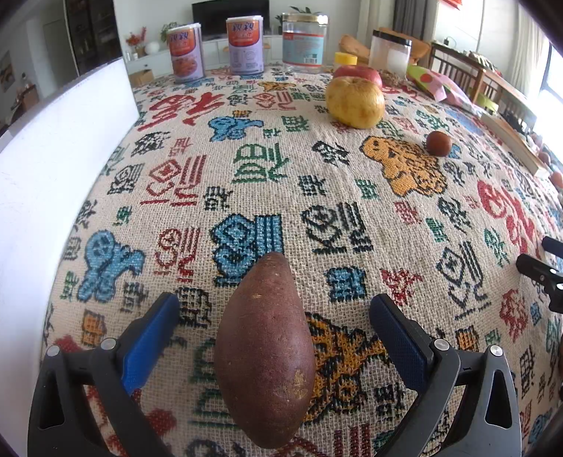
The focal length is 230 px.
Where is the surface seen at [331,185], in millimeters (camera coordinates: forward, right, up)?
(161, 37, 31)

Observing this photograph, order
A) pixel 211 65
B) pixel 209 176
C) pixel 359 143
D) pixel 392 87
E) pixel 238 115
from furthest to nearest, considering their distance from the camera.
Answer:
1. pixel 211 65
2. pixel 392 87
3. pixel 238 115
4. pixel 359 143
5. pixel 209 176

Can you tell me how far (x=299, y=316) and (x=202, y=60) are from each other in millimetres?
452

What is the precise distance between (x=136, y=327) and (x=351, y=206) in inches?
5.57

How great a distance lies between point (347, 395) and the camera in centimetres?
8.2

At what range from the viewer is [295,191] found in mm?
158

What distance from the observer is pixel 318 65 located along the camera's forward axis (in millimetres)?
346

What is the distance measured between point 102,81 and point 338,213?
27.6 centimetres

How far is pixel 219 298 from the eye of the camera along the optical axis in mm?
110

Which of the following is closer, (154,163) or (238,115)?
(154,163)

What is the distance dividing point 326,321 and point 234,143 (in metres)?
0.167

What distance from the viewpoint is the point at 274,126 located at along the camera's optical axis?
0.214 m

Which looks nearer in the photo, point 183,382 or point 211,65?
point 183,382

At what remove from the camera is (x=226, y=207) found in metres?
0.148

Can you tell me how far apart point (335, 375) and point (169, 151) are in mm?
220

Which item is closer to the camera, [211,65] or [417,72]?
[417,72]

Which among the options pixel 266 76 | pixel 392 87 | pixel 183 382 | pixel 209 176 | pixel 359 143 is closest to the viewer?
pixel 183 382

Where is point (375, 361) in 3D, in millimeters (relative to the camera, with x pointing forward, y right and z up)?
(91, 46, -64)

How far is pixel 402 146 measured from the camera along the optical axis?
206mm

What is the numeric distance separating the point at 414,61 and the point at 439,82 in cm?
181.5

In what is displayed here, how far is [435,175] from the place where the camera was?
181 millimetres

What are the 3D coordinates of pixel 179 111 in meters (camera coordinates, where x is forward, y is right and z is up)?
(0.249, -0.132, 0.153)

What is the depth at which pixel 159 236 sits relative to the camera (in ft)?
0.435
